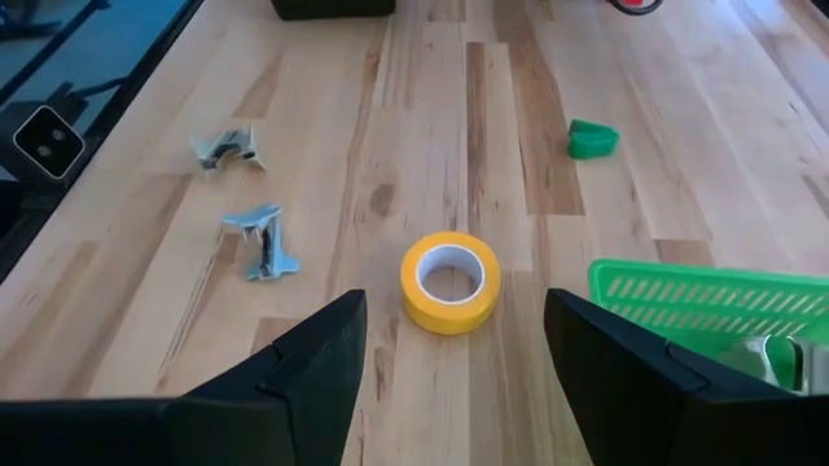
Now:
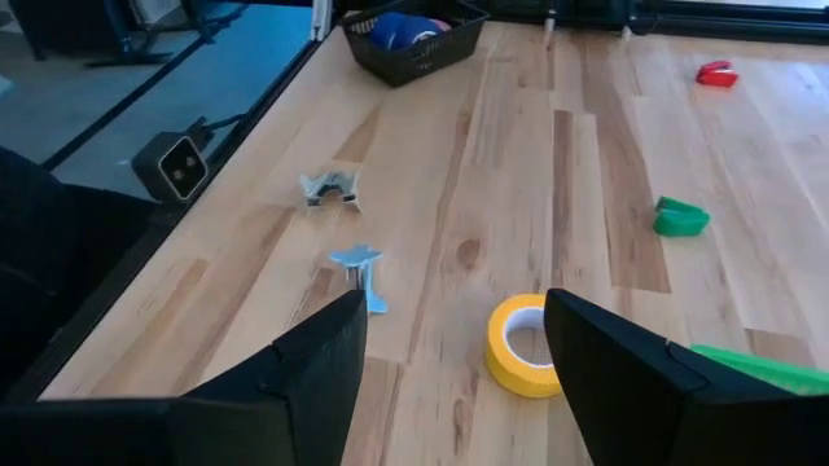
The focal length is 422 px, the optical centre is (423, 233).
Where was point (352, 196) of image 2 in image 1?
[252, 153]
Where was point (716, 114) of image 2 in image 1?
[626, 32]
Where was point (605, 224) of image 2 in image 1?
[520, 154]
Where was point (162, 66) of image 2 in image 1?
[51, 38]
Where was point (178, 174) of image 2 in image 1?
[43, 150]
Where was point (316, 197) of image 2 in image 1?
[212, 159]
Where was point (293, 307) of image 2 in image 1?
[198, 278]
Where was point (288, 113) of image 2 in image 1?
[176, 71]
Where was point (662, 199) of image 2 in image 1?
[574, 123]
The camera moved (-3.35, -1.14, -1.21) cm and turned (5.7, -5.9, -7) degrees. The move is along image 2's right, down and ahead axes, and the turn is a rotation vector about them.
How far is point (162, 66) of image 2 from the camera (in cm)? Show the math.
Same point in image 1: (51, 38)
Lens distortion: small
With the camera's turn undone = (51, 38) rotated by (-5.7, 5.9, 7) degrees = (155, 63)
Parallax in x = 155 - 162 = -7 px, too small to triangulate
Depth by eye: about 233.1 cm
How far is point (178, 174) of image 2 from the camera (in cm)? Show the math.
Same point in image 1: (43, 150)
Lens distortion: small
With the camera's turn undone = (43, 150) rotated by (-5.7, 5.9, 7) degrees = (130, 159)
Parallax in x = 130 - 178 = -48 px
Pixels from centre = 130 - 423 = -293 px
Depth = (focal length * move right - pixels from centre * move ahead) / parallax = (422 * (-3.35) - (-293) * (-1.21)) / (-48) = (-1413.7 - 354.53) / (-48) = -1768.23 / (-48) = 36.8 cm
